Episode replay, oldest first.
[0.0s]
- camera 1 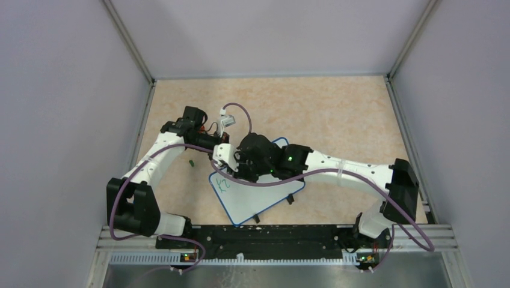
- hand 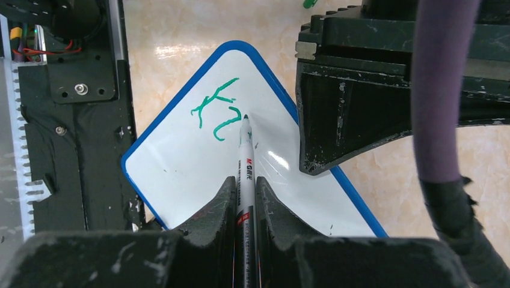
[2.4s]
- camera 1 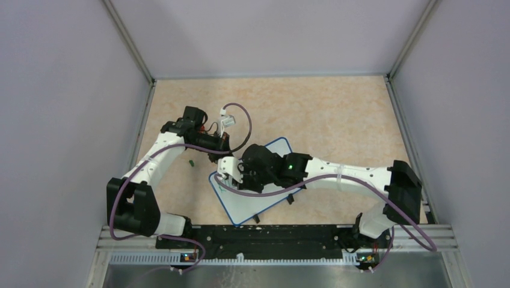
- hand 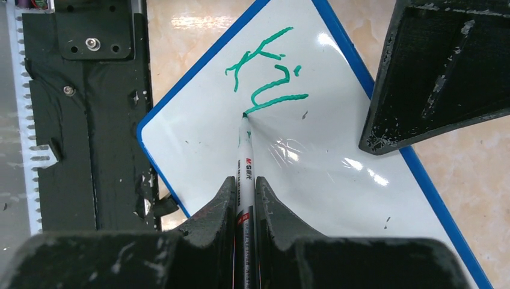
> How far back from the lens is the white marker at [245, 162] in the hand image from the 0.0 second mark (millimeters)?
141 millimeters
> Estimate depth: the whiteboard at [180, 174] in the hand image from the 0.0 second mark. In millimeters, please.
255 millimeters
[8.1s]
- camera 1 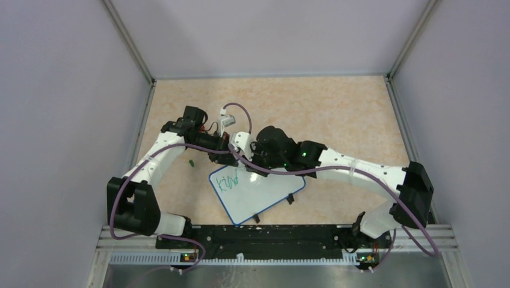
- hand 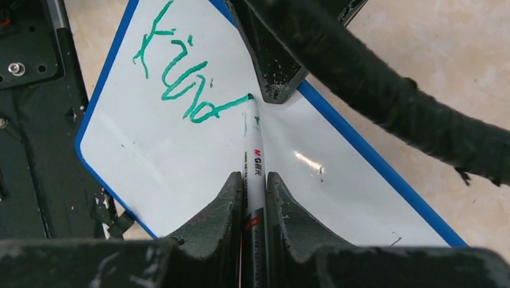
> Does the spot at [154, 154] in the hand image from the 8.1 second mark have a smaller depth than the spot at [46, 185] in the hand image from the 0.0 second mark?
Yes
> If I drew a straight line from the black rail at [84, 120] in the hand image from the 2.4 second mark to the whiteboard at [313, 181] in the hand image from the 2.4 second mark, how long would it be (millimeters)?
240 millimeters
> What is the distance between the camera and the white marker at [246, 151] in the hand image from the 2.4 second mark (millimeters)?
152 millimeters
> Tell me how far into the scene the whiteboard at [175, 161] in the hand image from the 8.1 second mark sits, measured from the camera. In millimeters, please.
239 millimeters
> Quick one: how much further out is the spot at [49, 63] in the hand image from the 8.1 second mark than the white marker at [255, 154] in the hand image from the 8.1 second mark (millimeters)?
165 millimeters
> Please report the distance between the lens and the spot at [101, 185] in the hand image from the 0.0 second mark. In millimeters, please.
307 millimeters
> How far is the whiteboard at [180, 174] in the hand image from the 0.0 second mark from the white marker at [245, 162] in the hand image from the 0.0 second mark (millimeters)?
134 millimeters
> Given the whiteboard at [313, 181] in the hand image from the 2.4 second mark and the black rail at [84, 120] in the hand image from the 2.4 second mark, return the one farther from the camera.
The black rail
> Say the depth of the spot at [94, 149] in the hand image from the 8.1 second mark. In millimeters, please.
279 millimeters
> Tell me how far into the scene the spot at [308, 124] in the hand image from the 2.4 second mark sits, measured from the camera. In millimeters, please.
168 millimeters
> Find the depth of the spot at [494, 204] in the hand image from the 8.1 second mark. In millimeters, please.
333 millimeters
